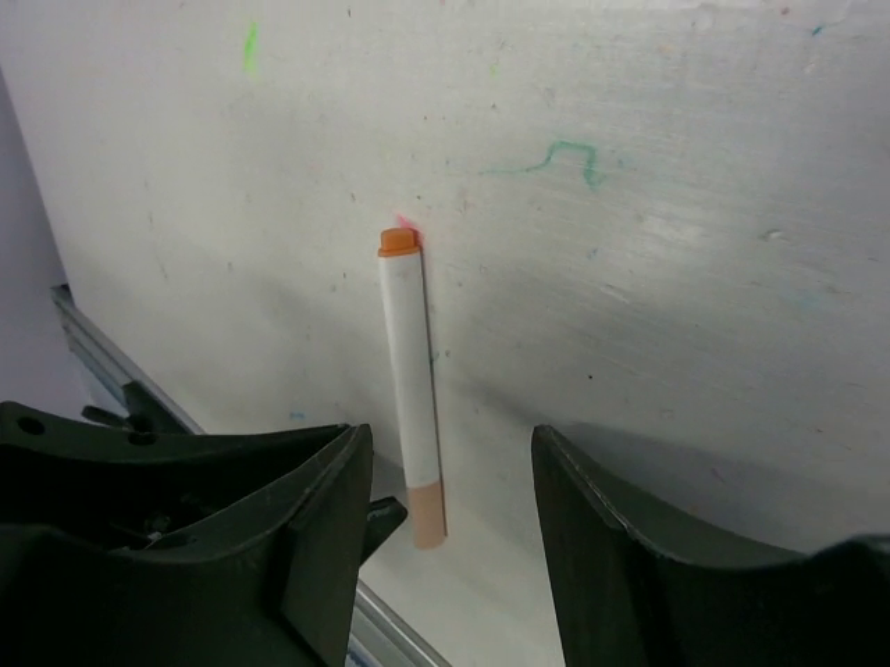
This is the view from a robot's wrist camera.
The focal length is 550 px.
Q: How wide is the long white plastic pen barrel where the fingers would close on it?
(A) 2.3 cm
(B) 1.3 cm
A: (B) 1.3 cm
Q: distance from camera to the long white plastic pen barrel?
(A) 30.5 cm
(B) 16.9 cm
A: (B) 16.9 cm
